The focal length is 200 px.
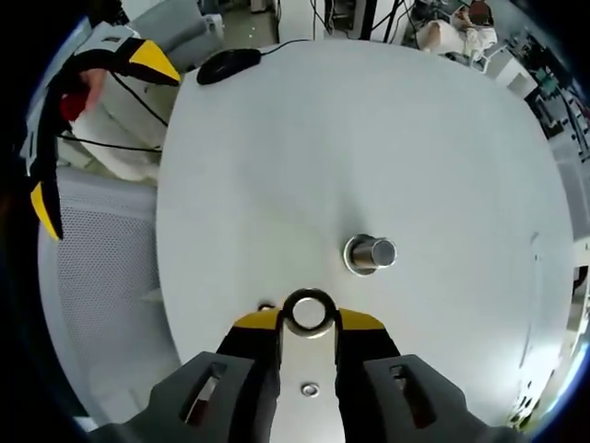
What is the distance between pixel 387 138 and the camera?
194 mm

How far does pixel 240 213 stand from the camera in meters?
0.186

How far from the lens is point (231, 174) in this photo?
19.4 centimetres

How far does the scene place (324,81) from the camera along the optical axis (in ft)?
0.702

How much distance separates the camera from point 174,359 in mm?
161

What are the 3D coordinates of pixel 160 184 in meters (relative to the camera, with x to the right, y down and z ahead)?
(-0.181, -0.054, 0.200)

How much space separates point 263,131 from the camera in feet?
0.663

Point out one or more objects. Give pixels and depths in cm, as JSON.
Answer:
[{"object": "upright bolt", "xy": [371, 252], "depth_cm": 11.0}, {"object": "washer", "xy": [309, 312], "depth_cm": 16.6}]

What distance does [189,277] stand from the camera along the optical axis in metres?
0.177

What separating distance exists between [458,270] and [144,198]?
386 mm

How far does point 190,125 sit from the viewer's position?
0.213 meters

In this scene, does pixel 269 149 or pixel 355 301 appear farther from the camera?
pixel 269 149

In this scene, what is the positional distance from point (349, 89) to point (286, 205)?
0.601ft

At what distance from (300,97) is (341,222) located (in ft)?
0.547

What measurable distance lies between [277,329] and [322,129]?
0.197 m

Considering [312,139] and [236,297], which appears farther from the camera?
[312,139]

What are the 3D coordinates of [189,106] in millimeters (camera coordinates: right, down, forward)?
(-172, -183, 222)

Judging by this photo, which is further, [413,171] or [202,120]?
[202,120]
